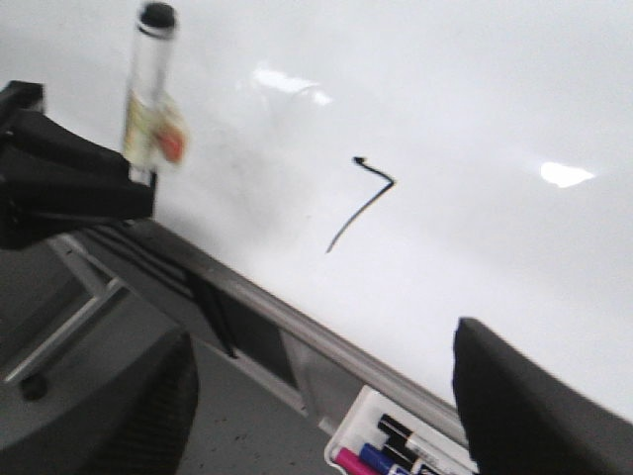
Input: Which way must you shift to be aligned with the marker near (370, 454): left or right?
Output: I'd say right.
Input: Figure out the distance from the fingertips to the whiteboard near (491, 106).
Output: 197 millimeters in a straight line.
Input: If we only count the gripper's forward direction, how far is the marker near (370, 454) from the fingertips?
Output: The marker near (370, 454): 234 millimeters.
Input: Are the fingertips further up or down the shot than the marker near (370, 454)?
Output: The fingertips are further up in the shot.
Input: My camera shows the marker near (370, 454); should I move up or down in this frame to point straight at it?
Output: Down, in its own frame.
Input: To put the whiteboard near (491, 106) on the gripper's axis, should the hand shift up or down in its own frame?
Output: Move up.
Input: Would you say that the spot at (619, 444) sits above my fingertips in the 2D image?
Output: No.
